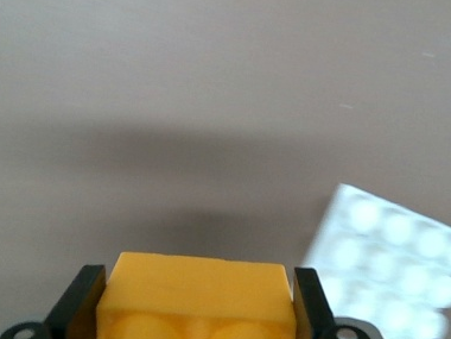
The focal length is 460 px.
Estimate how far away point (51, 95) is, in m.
0.307
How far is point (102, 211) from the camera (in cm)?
32.4
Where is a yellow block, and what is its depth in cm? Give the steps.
Pixel: (191, 325)
Opposite edges: (97, 323), (294, 323)
Span in the image = 294 - 97 = 197 px
Real span ≈ 6.0 cm
Depth = focal length * real span / span in the image = 460 * 6.0 / 197 = 14.0 cm
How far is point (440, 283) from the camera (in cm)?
36.7
